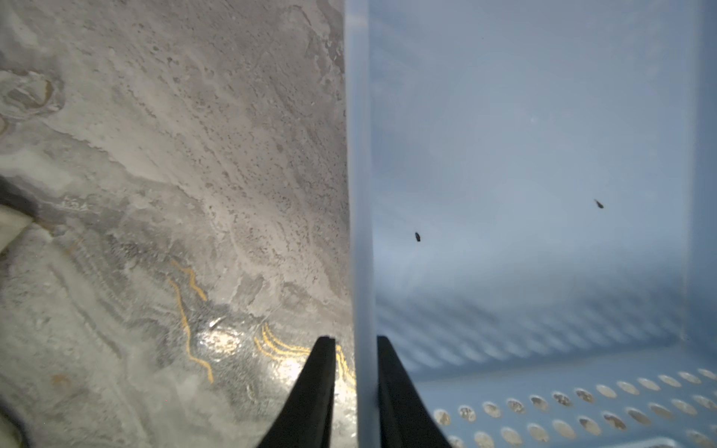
Tell me the distance from the camera to pixel (133, 24). Use millimeters. Number only.
128
What's farther from the viewpoint: pixel (313, 97) or pixel (596, 342)?
pixel (596, 342)
what depth is pixel (193, 202) at
Use millimeters. Number only.
137
which is deeper pixel (617, 161) or pixel (142, 68)
pixel (617, 161)
pixel (255, 98) further than 93 mm from cam
(yes/no)
yes
Give the 3D distance separating pixel (596, 342) and pixel (255, 98). Use millimeters. Number only.
253
